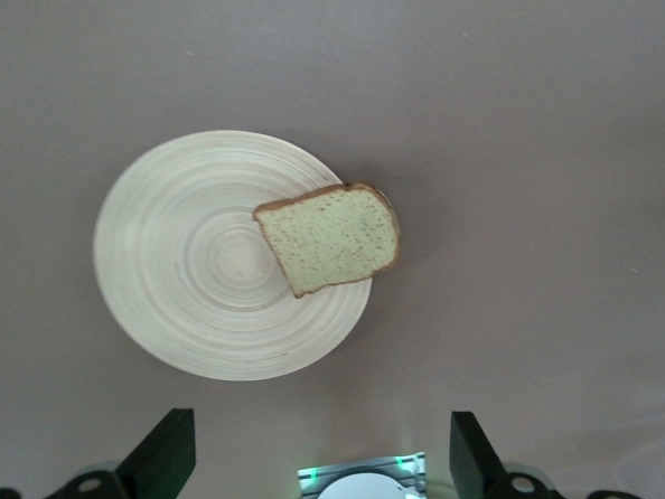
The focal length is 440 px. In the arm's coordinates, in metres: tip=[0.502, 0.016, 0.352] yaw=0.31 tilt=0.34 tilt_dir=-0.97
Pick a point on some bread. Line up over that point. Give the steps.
Bread: pixel (334, 234)
Spot straight below the gripper: (310, 195)
Error right in the picture ≈ 0.024 m
Error up in the picture ≈ -0.041 m
Picture right, in the arm's axes = (cos(yaw), sin(yaw)) = (cos(0.31), sin(0.31)) = (0.952, 0.305)
Picture up, in the arm's axes = (-sin(yaw), cos(yaw)) = (-0.305, 0.952)
Move = error right · picture right + error up · picture up = 0.024 · (0.952, 0.305) + (-0.041) · (-0.305, 0.952) = (0.035, -0.032) m
New position = tip + move = (0.502, 0.016) + (0.035, -0.032) = (0.537, -0.016) m
Length of the move = √(0.035² + (-0.032)²) = 0.047 m
Already lined up (within 0.02 m)? 0.047 ≥ 0.02, so no
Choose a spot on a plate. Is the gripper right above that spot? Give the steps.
Plate: pixel (195, 286)
Spot straight below the gripper: (310, 195)
Error right in the picture ≈ -0.141 m
Error up in the picture ≈ -0.113 m
Picture right, in the arm's axes = (cos(yaw), sin(yaw)) = (cos(0.31), sin(0.31)) = (0.952, 0.305)
Picture up, in the arm's axes = (-sin(yaw), cos(yaw)) = (-0.305, 0.952)
Move = error right · picture right + error up · picture up = -0.141 · (0.952, 0.305) + (-0.113) · (-0.305, 0.952) = (-0.100, -0.151) m
New position = tip + move = (0.502, 0.016) + (-0.100, -0.151) = (0.402, -0.135) m
Length of the move = √((-0.100)² + (-0.151)²) = 0.181 m
Lined up (within 0.02 m)? 0.181 ≥ 0.02, so no
